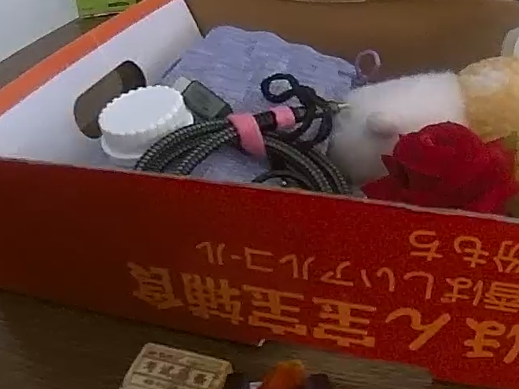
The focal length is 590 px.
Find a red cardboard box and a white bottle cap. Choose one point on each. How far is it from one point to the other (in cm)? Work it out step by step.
Red cardboard box: at (491, 301), depth ≈ 15.5 cm
White bottle cap: at (137, 116), depth ≈ 23.7 cm
Offset across the image ≈ 13.8 cm
Depth offset = 23.7 - 15.5 = 8.2 cm
Distance = √(offset across the image² + depth offset²) = √(13.8² + 8.2²) = 16.1 cm
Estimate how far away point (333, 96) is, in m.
0.274
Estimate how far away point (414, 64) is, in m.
0.342
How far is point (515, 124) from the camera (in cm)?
21.9
